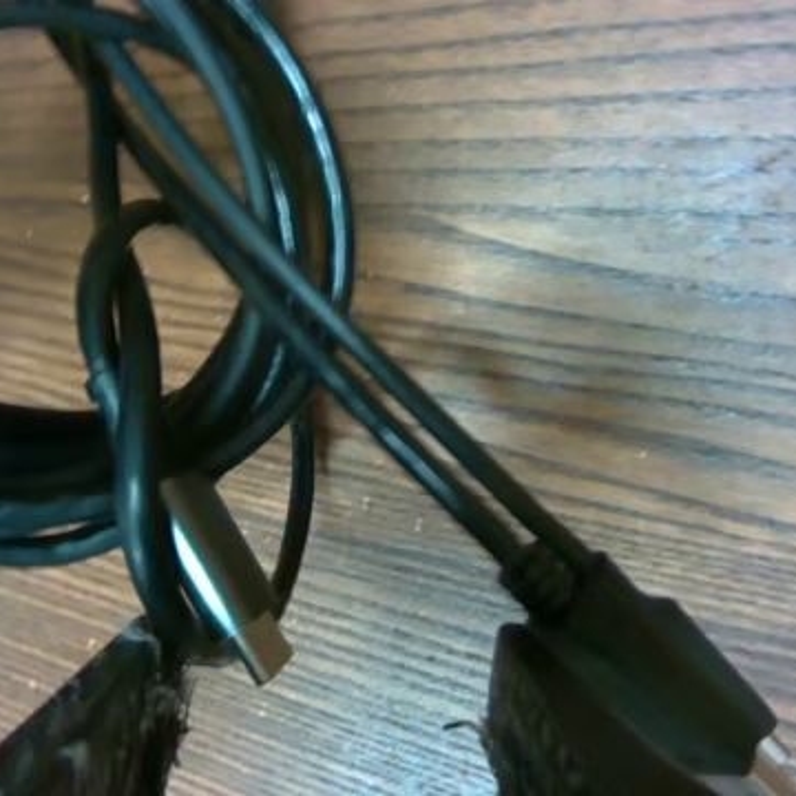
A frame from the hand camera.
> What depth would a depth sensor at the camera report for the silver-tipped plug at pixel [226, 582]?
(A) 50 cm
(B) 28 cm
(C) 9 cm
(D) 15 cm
C
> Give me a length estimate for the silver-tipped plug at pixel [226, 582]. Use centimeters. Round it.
3 cm.
